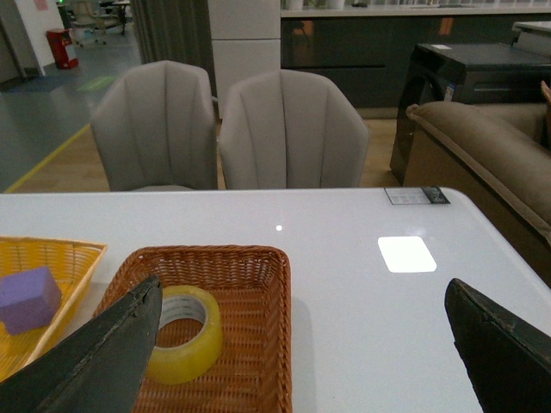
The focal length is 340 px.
What's the remaining forward stroke to the brown basket at (247, 279)? No need to be exact. Answer in a sentence.
Answer:
Measured along the approach axis, the fingertips are short of the brown basket at (247, 279) by 13 in.
Forward gap along the approach axis between gripper tips and the tape? No need to be exact. Answer in a sentence.
Answer:
In the pointing direction, the distance still to close between the jaws and the tape is 7 in.
What planar move lines the claw up with the tape, no forward motion? No need to be exact. Answer in a sentence.
Answer:
To point right at the tape, I need to shift 5 in left and 11 in down.
Is the brown basket at (247, 279) left or right of the gripper, and by how much? No need to be exact. Answer in a sentence.
Answer:
The off-center distance of the brown basket at (247, 279) from the gripper centerline is 2 in left.
